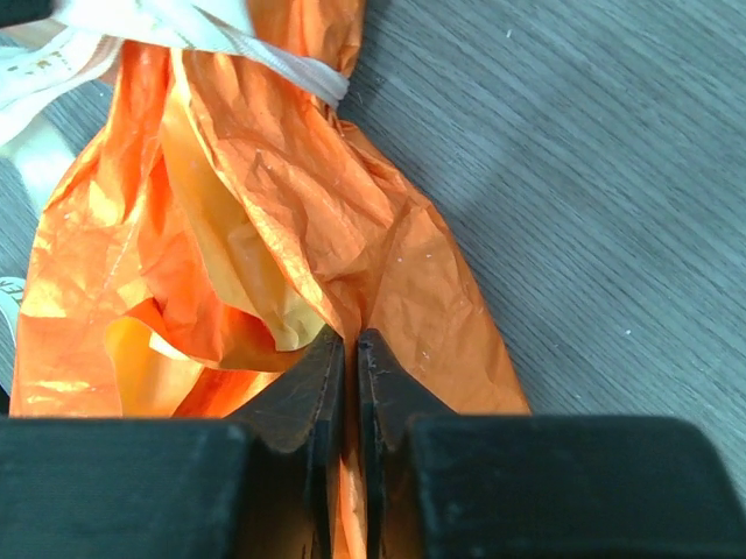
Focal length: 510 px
I need to move sideways to line up with the orange paper at (239,232), and the move is 1.1 in left.
